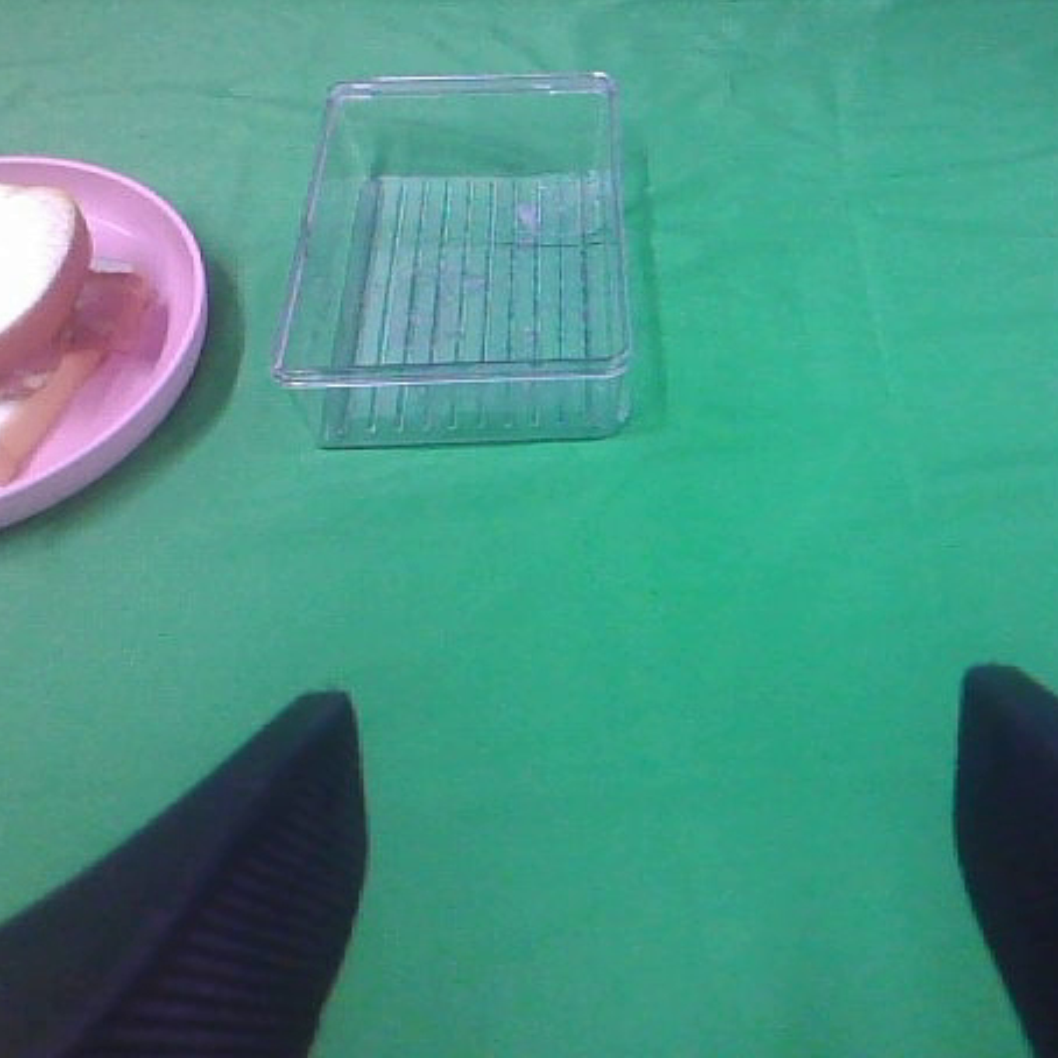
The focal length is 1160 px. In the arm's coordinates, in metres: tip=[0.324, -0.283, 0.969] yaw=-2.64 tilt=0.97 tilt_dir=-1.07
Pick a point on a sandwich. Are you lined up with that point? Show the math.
Sandwich: pixel (15, 313)
Spot straight below the gripper: below the picture
Offset right in the picture ≈ -0.223 m
Offset up in the picture ≈ 0.245 m
Picture right, in the arm's axes = (cos(yaw), sin(yaw)) = (cos(-2.64), sin(-2.64)) = (-0.877, -0.481)
Picture up, in the arm's axes = (-sin(yaw), cos(yaw)) = (0.481, -0.877)
Move = offset right · picture right + offset up · picture up = -0.223 · (-0.877, -0.481) + 0.245 · (0.481, -0.877) = (0.313, -0.108) m
New position = tip + move = (0.324, -0.283) + (0.313, -0.108) = (0.637, -0.391) m
Length of the move = √(0.313² + (-0.108)²) = 0.331 m
Lined up (within 0.02 m)? 0.331 ≥ 0.02, so no
